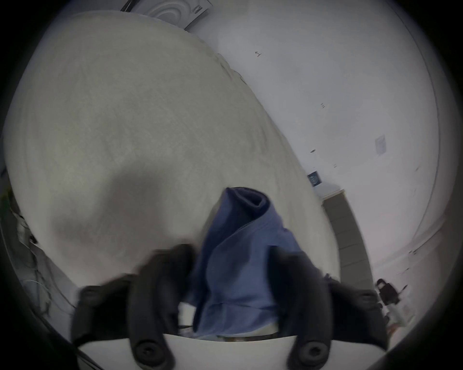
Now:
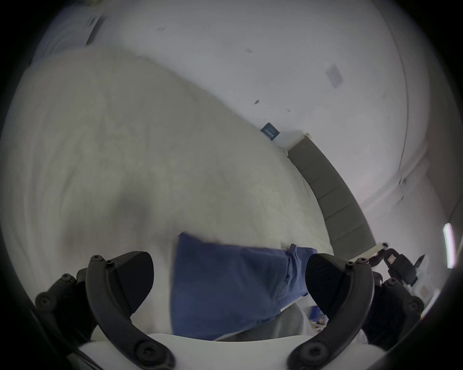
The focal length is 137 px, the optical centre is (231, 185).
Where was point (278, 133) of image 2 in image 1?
[320, 182]
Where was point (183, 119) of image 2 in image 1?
[281, 160]
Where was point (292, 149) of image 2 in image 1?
[327, 200]
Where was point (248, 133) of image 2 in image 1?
[304, 179]
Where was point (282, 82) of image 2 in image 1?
[338, 140]
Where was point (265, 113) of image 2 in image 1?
[316, 162]
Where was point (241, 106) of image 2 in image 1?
[299, 150]
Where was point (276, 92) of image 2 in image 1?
[331, 147]
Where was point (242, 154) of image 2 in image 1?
[305, 198]
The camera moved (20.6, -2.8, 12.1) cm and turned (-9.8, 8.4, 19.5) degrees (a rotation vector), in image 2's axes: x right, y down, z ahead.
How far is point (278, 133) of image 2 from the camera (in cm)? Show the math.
Same point in image 1: (320, 182)
Lens distortion: too large to triangulate
Depth by eye: about 124.2 cm
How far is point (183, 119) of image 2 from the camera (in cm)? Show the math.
Same point in image 1: (281, 160)
Lens distortion: too large to triangulate
Depth by eye: about 36.8 cm
